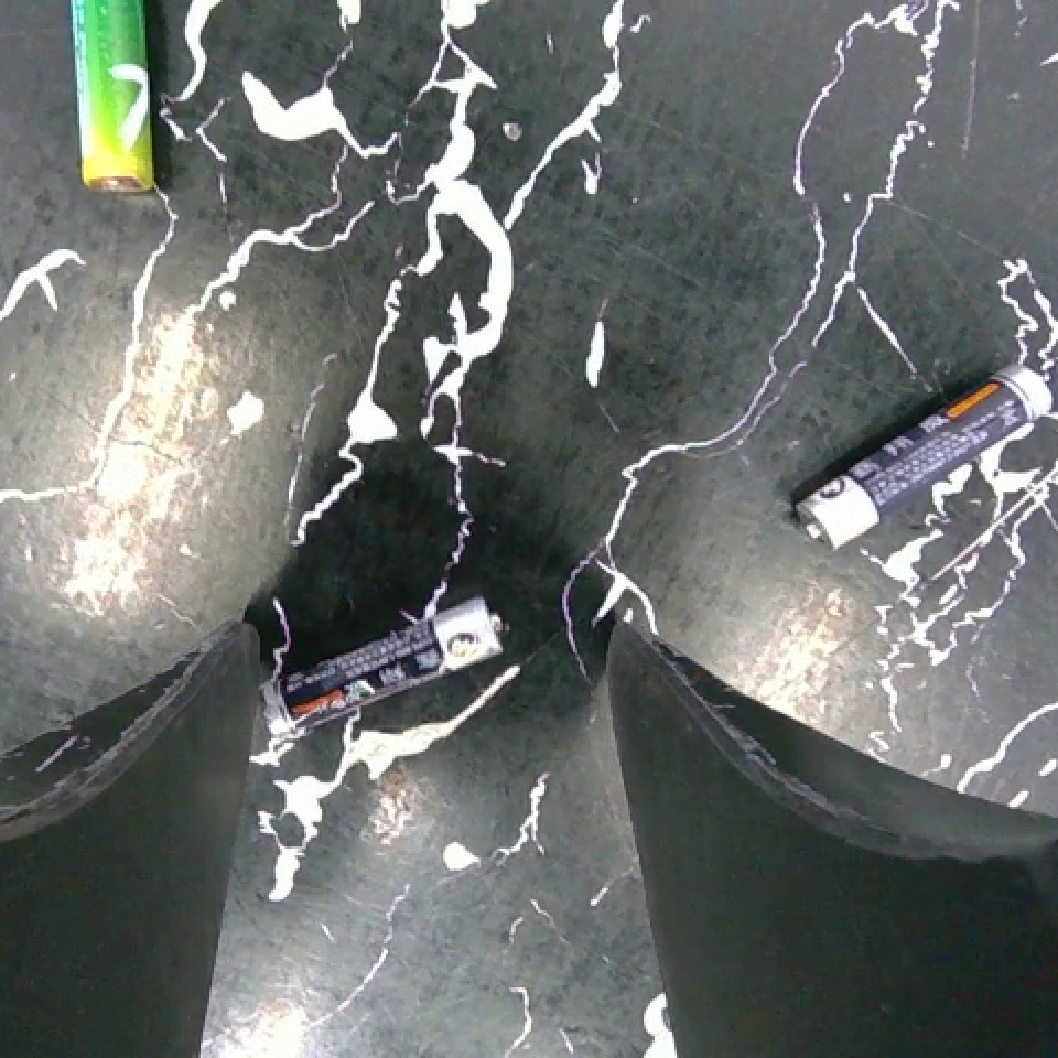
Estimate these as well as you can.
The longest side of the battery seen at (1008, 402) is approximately 0.044m.
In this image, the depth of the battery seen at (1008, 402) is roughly 0.138m.
